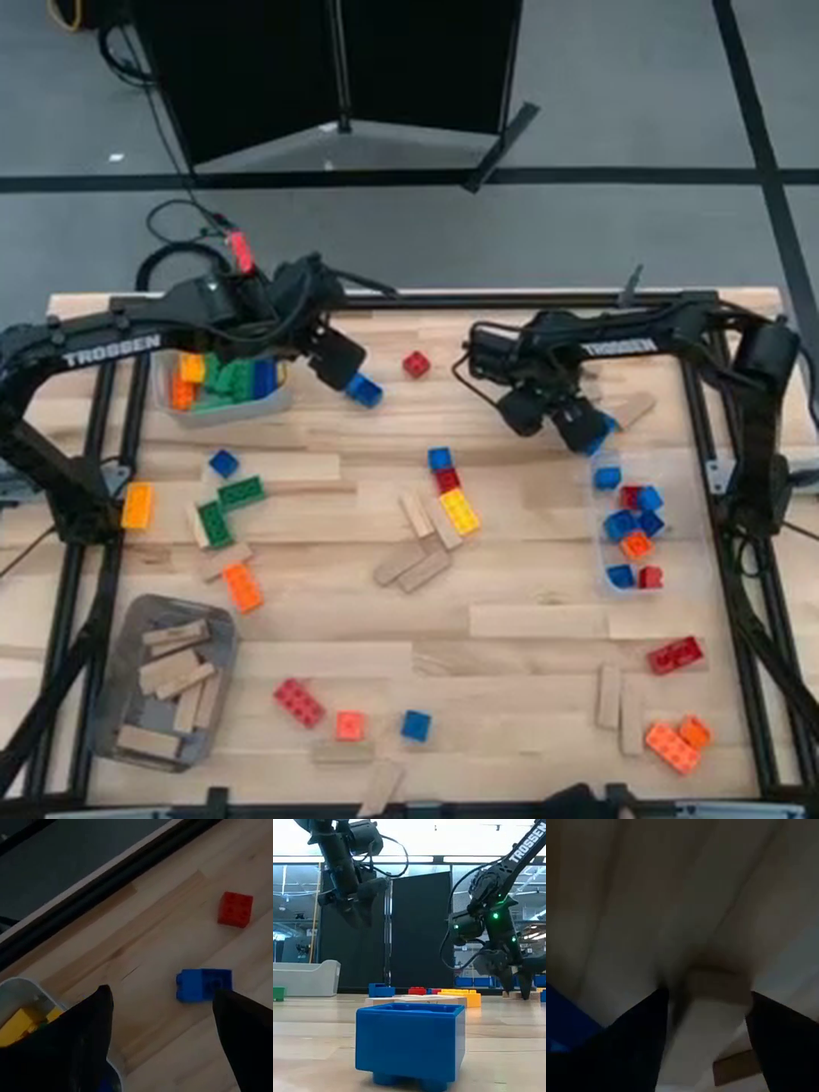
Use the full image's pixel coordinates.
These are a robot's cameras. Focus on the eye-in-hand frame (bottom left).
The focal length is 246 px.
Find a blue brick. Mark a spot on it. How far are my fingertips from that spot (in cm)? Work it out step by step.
Where the fingertips would meet: pixel (167, 1000), depth ≈ 11.0 cm
Blue brick: pixel (204, 984), depth ≈ 24.3 cm
Forward = object depth - fingertip depth = 24.3 - 11.0 = 13.3 cm
Right of the fingertips ≈ 4.9 cm
Down from the fingertips ≈ 0.7 cm
Total distance = √(forward² + right² + down²) = √(13.3² + 4.9² + 0.7²) = 14.2 cm
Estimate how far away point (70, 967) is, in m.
0.285
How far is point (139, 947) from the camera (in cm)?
28.5
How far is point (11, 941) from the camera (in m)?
0.279
